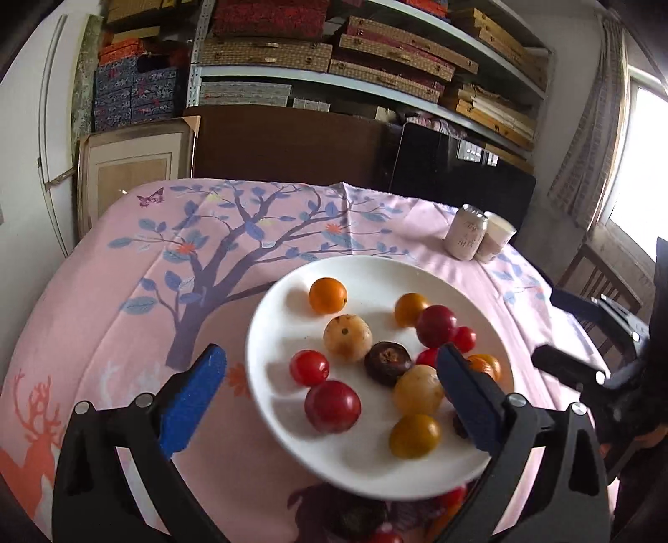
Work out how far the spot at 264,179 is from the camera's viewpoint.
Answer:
102.4 cm.
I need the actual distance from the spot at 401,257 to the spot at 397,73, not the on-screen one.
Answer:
101.7 cm.
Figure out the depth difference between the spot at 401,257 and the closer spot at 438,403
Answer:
21.9 cm.
